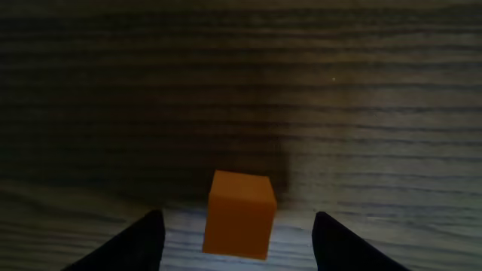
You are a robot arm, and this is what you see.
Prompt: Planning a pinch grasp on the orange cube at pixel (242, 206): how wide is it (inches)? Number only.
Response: 1.0

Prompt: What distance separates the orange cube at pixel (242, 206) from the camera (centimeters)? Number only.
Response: 9.3

